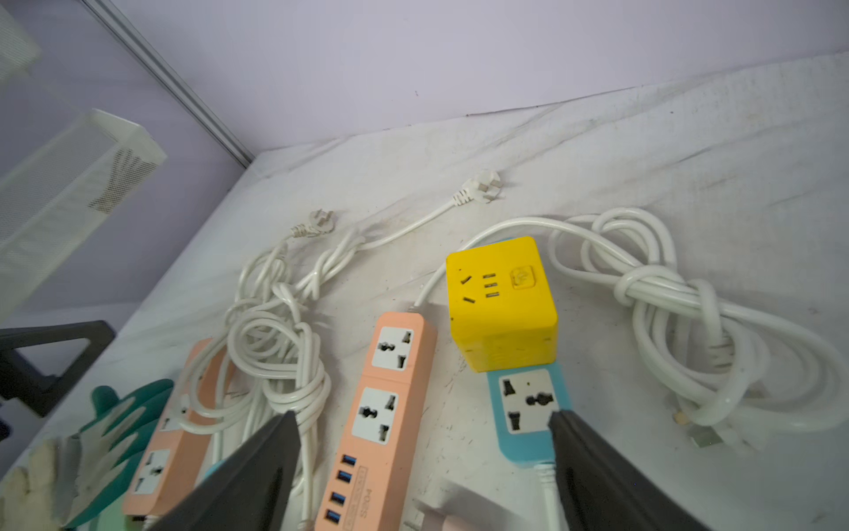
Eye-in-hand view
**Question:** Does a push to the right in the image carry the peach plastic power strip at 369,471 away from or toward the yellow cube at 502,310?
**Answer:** Toward

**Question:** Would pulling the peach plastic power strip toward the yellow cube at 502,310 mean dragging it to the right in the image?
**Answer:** Yes

